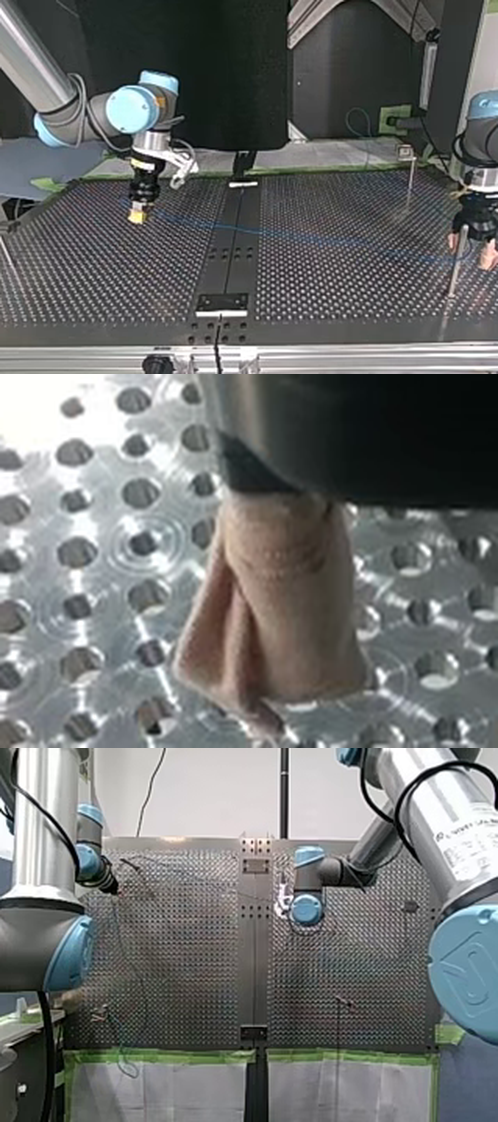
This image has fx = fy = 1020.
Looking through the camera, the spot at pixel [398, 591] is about 21.8 cm away.
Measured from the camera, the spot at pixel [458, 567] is 22.0 cm away.
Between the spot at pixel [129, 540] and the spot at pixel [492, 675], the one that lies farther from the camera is the spot at pixel [129, 540].
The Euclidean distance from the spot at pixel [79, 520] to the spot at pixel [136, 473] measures 1.7 cm.
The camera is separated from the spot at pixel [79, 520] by 24.0 cm.
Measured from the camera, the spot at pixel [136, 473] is 24.6 cm away.
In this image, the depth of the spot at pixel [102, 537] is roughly 23.6 cm.
